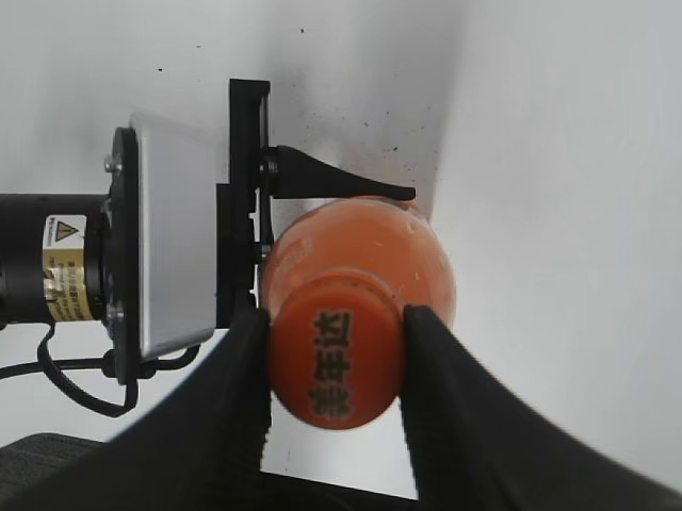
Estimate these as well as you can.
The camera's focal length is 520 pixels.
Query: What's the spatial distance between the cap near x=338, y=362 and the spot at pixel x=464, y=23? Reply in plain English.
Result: Close to 30 centimetres.
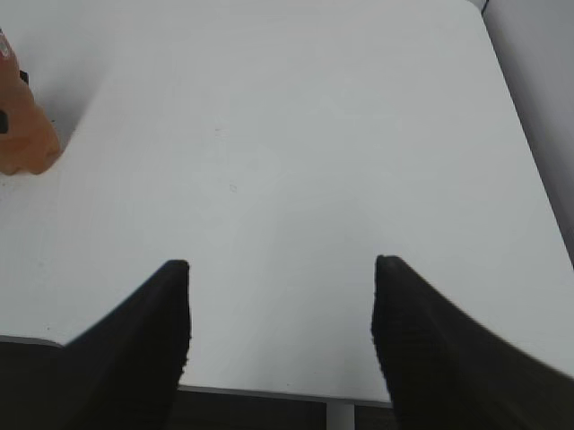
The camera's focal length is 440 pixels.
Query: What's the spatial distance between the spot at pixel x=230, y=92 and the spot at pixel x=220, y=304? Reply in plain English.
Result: Close to 26 centimetres.
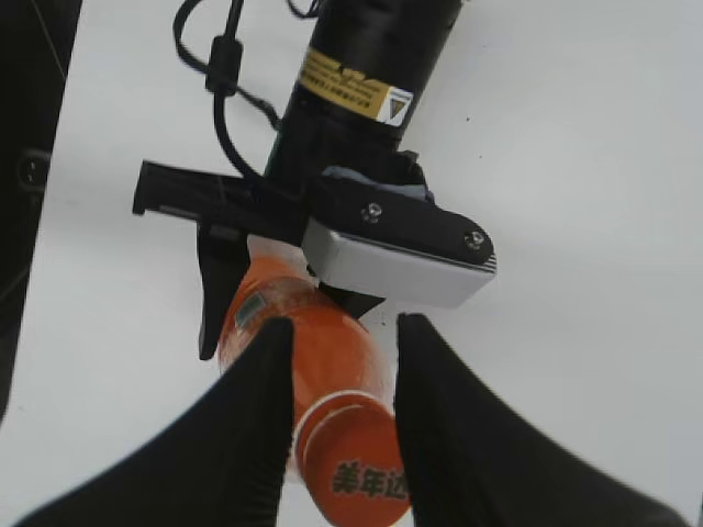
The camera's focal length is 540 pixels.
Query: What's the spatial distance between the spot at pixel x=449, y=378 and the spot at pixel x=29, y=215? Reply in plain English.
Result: Close to 39 centimetres.
